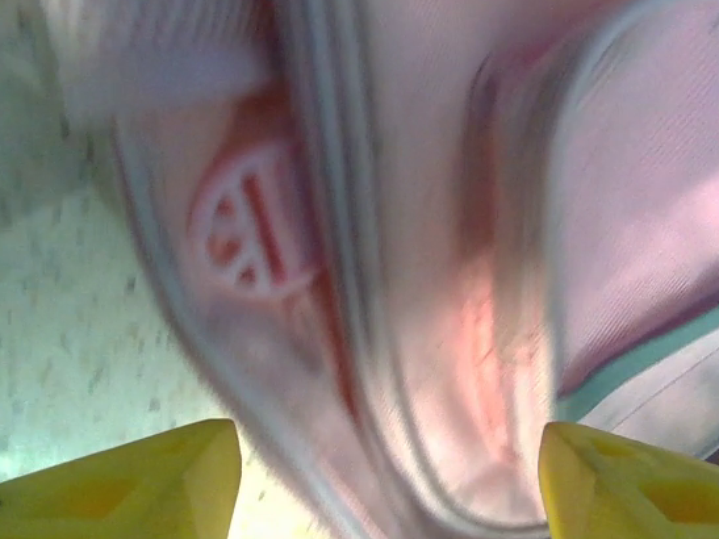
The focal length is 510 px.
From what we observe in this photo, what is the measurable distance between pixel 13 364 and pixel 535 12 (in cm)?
15.1

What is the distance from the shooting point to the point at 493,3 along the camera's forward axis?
4.41 inches

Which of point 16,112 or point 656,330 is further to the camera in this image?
point 656,330

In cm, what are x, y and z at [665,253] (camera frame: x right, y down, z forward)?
(8.8, -0.5, 14.2)

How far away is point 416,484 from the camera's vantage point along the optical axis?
5.48 inches

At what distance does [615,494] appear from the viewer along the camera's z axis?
0.209 ft

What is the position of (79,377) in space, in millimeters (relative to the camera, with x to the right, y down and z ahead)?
(-73, 28, 136)

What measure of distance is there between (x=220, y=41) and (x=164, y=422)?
0.11 meters

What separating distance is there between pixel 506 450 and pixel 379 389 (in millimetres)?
50

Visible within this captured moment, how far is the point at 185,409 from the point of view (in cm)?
15.4

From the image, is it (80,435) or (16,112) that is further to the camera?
(80,435)

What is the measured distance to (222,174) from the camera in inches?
4.15

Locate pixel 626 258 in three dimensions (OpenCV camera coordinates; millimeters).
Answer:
(72, -3, 135)

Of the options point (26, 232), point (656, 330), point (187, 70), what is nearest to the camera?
point (187, 70)

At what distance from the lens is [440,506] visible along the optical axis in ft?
0.47

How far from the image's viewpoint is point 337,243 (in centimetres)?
11.3

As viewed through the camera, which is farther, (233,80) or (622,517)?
(233,80)

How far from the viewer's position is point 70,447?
137 millimetres

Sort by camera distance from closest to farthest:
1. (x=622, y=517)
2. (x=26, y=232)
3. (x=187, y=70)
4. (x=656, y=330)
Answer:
(x=622, y=517) < (x=187, y=70) < (x=26, y=232) < (x=656, y=330)

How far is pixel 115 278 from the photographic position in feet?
0.45

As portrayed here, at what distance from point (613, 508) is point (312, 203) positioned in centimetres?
7.9

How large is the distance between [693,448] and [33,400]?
208 millimetres
